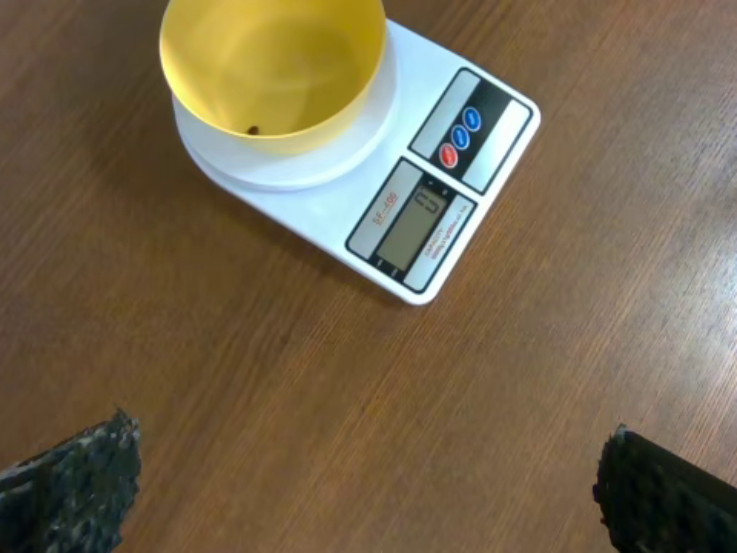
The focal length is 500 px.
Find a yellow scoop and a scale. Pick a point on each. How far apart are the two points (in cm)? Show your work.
Yellow scoop: pixel (269, 60), depth ≈ 30.4 cm
Scale: pixel (384, 197), depth ≈ 30.4 cm
Gap across the image ≈ 11.0 cm
Depth gap = 30.4 - 30.4 = 0.0 cm
Straight-line distance = √(gap across the image² + depth gap²) = √(11.0² + 0.0²) = 11.0 cm
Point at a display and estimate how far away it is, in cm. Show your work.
Position in the image: (423, 212)
Opposite edges: (390, 261), (433, 194)
Apparent span = √((433 - 390)² + (261 - 194)²) = 80 px
Actual span ≈ 5.0 cm
Distance from the camera = focal length × actual span / apparent span = 500 × 5.0 / 80 = 31.2 cm
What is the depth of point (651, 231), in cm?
31.5
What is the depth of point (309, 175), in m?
0.295
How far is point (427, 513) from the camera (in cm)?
28.7
